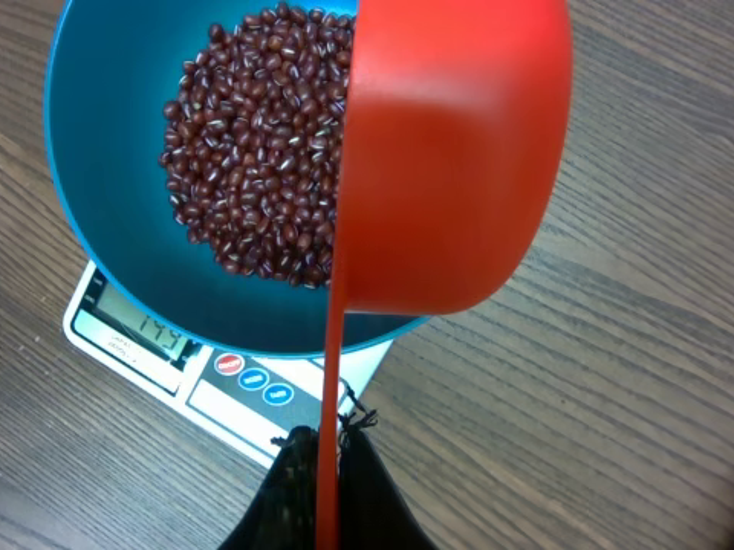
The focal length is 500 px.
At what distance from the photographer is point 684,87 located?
0.833 feet

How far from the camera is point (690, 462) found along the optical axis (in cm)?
25.5

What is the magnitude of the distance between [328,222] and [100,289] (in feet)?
0.428

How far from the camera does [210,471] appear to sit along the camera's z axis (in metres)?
0.263

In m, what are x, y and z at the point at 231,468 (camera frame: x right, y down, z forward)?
(-0.073, 0.104, 0.262)

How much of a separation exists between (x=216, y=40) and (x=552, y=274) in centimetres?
19.4

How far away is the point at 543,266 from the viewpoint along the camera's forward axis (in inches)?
10.10

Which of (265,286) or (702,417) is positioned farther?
(702,417)

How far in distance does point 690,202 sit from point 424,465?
7.41 inches

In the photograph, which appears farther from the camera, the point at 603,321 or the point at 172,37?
the point at 603,321

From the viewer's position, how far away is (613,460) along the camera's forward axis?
0.256 metres

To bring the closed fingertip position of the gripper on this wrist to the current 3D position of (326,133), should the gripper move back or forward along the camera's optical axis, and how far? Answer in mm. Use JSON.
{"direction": "forward", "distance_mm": 104}

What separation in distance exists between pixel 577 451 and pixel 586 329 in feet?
0.204

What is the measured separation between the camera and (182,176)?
0.672ft

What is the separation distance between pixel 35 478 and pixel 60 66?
0.228 metres

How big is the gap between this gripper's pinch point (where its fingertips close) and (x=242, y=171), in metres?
0.140

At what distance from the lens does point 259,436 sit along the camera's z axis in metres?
0.246

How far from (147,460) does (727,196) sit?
12.97 inches

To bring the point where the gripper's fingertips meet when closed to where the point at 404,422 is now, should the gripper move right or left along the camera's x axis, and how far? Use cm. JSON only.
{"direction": "right", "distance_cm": 2.5}

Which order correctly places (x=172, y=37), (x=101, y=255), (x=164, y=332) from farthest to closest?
1. (x=164, y=332)
2. (x=172, y=37)
3. (x=101, y=255)

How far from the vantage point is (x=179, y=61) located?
210 millimetres

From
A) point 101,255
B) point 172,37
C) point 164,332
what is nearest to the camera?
point 101,255

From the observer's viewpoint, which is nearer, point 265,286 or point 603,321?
point 265,286

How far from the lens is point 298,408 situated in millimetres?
242

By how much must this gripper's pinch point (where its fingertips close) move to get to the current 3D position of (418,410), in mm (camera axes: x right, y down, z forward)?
(32, 36, 164)

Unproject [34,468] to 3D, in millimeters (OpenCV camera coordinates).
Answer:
(-186, 108, 266)

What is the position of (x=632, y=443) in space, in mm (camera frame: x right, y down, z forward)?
(133, 85, 256)
